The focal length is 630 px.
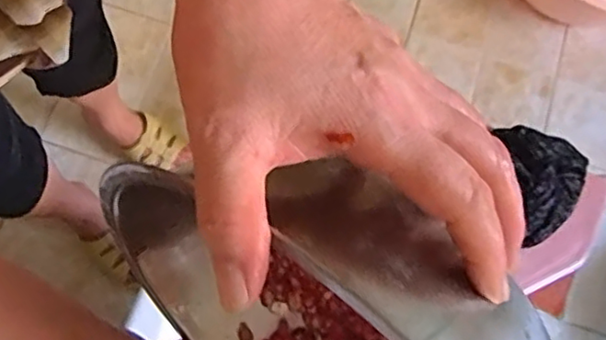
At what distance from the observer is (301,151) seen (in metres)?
0.205

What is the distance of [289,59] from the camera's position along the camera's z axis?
0.196 m

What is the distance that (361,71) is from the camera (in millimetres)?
202

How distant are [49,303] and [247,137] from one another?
19.0 centimetres

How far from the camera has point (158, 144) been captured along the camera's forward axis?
1.076m

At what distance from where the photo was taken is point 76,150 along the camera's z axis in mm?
1113

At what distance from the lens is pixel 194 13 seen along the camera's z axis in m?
0.201

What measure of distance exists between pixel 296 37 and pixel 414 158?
0.174 feet

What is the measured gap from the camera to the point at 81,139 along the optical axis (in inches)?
43.86

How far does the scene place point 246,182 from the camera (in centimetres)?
19.2

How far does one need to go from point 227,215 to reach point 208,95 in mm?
38

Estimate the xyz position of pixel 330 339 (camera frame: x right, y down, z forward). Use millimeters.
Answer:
(16, 107, 411)

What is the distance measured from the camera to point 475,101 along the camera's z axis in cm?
127.8

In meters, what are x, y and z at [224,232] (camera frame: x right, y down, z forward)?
(-0.024, 0.019, 0.189)

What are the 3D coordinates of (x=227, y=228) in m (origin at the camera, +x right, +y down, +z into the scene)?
(-0.023, 0.017, 0.188)
